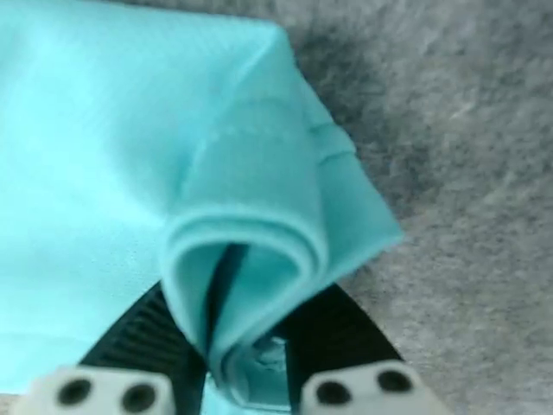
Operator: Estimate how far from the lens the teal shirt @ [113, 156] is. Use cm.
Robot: 9.5 cm
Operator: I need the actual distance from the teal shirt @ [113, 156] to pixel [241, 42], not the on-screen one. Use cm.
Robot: 4.2 cm
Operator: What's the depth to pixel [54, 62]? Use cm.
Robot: 8.0 cm
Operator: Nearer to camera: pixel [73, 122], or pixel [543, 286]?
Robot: pixel [73, 122]
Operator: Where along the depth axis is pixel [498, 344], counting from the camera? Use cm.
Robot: 15.5 cm
